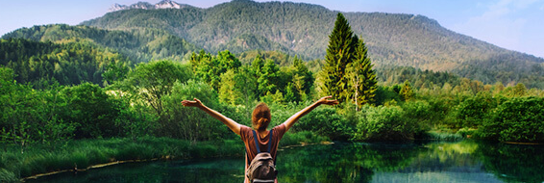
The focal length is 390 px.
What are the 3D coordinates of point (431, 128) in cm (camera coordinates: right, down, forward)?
(1544, 359, 3859)

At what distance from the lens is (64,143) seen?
17.3m

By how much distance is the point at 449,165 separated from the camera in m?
18.9

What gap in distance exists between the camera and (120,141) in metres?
19.5

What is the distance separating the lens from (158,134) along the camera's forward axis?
22348 millimetres

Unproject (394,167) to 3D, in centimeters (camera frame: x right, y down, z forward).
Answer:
(558, 344, 1807)

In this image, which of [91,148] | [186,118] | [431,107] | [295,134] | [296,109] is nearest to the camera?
[91,148]

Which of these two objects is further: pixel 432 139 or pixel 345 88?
pixel 345 88

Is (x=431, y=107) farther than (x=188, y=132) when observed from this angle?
Yes

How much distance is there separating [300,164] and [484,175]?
7585 mm

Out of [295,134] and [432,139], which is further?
[432,139]

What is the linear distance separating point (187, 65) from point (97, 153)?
1084 cm

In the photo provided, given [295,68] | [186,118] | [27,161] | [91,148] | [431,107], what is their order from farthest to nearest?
[295,68], [431,107], [186,118], [91,148], [27,161]

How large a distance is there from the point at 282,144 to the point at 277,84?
94.9 ft

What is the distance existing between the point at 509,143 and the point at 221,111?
2276cm

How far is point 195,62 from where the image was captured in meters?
58.8

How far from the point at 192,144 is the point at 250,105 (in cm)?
820

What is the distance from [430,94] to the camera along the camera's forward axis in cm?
7462

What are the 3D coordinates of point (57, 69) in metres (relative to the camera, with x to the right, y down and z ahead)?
(-42.91, -4.32, 78.05)

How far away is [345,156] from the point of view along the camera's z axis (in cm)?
2194

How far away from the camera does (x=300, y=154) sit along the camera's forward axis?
22478mm

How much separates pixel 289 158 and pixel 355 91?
28.1 metres

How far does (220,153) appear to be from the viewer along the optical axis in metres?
21.4
